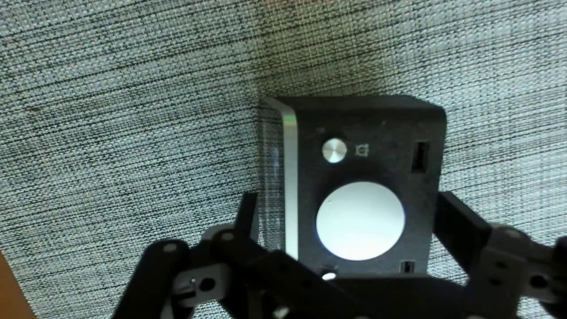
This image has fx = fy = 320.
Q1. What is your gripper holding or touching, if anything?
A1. Your jaws are on either side of a black boxy device, but it isn't clear whether they are touching it.

Q2. Tell me the distance between the camera and the point @ column 367, row 173. (in inches)
A2. about 5.6 inches

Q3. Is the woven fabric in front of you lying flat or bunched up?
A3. Lying flat

Q4. Work out how far the spot at column 406, row 127 is from the camera's viewpoint. (in inches)
A4. about 5.4 inches

Q5. How far does the spot at column 404, row 227 lie from the point of view of this shot? (in inches)
A5. about 5.9 inches

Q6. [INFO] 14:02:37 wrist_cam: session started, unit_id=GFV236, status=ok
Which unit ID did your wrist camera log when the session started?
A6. The logged unit ID was GFV236.

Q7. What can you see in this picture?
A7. A black boxy device with a silver knob and a large pale circle on it sits on grey woven fabric, with dark gripper jaws on either side of it.

